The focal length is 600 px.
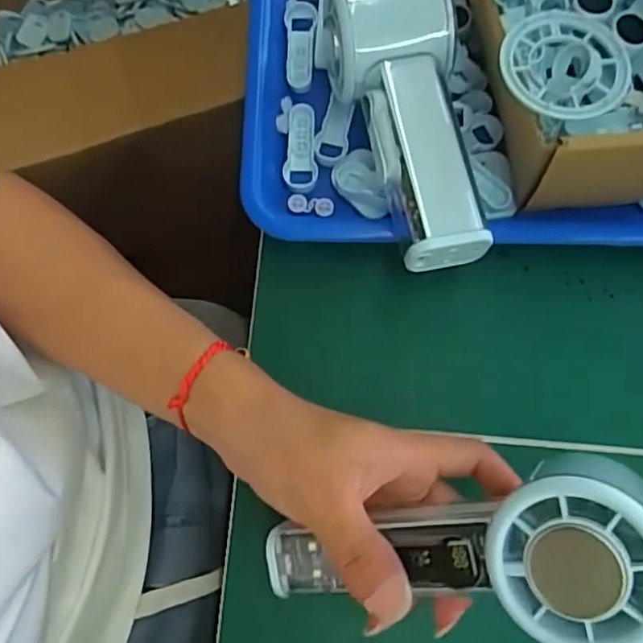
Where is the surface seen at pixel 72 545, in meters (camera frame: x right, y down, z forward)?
(-0.136, 0.122, 0.328)

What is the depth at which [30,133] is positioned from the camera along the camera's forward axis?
1.845ft

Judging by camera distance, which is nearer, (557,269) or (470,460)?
(470,460)

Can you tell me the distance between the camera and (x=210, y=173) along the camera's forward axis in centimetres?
61.5

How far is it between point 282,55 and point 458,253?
16.2 centimetres

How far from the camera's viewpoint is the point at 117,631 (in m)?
0.344

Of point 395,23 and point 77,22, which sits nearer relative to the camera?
point 395,23

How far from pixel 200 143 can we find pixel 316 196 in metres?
0.299

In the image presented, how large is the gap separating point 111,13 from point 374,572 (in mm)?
814

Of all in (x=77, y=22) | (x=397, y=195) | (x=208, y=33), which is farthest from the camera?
(x=77, y=22)

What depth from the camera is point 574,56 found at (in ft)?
0.899

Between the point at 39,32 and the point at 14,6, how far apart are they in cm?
4.0

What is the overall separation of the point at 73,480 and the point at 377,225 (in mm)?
218

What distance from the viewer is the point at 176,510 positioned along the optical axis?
0.368 metres

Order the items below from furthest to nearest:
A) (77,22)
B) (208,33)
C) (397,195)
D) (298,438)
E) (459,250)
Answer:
(77,22), (208,33), (397,195), (459,250), (298,438)

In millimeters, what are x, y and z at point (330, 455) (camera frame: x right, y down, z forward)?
(4, 53, 238)

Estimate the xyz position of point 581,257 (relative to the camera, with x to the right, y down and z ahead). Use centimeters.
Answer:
(14.3, -3.5, 32.7)

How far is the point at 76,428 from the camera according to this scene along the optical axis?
343mm

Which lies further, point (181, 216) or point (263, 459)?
point (181, 216)

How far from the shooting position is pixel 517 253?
1.064 feet

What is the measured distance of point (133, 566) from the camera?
35.0 cm

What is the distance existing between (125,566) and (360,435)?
0.186m

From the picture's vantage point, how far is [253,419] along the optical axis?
25.2cm
